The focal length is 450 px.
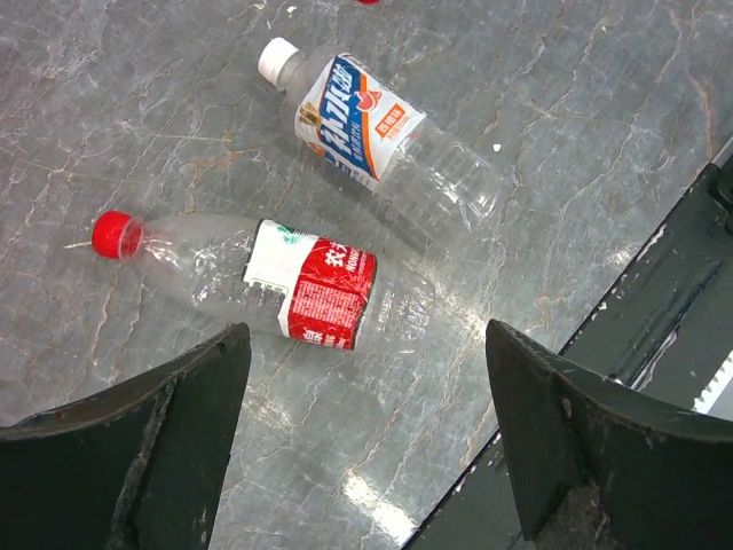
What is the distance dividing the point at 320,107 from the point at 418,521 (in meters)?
0.305

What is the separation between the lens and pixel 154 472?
0.083 m

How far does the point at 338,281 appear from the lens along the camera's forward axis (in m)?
0.290

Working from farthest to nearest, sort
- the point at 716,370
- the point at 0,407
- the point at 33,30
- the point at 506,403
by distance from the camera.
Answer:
the point at 716,370, the point at 33,30, the point at 0,407, the point at 506,403

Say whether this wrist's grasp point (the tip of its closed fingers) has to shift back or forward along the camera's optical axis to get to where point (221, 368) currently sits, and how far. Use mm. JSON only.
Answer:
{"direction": "back", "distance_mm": 29}

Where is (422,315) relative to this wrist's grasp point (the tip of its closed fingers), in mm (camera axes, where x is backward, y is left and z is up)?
(-145, -34, -6)

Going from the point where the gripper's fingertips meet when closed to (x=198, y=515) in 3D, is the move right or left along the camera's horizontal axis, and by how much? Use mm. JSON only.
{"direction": "left", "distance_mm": 40}

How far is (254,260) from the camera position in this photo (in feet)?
0.952

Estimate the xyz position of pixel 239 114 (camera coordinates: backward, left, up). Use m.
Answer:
(-0.349, 0.104, 0.127)

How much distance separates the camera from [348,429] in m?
0.335

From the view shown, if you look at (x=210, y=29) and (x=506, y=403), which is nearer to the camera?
(x=506, y=403)

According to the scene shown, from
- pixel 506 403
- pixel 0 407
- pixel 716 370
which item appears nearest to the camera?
pixel 506 403

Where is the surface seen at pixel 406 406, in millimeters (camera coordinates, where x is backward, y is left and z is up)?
(-342, -25, -99)

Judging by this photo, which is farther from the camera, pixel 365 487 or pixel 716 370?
pixel 716 370

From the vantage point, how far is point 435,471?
1.113 ft

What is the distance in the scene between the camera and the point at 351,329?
0.292m

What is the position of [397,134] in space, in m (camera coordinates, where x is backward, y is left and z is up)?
(-0.289, -0.016, 0.091)

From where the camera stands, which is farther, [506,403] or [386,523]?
[386,523]

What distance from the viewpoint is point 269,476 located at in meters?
0.324

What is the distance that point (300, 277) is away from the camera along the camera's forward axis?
28.9 centimetres

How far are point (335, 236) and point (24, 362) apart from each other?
236 mm

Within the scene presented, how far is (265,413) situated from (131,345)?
4.25 inches

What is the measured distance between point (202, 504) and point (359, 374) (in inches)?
9.25

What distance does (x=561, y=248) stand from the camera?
372mm

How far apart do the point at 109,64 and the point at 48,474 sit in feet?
1.234

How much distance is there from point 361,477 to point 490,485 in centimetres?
10.0

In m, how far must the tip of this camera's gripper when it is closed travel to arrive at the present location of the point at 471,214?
0.169
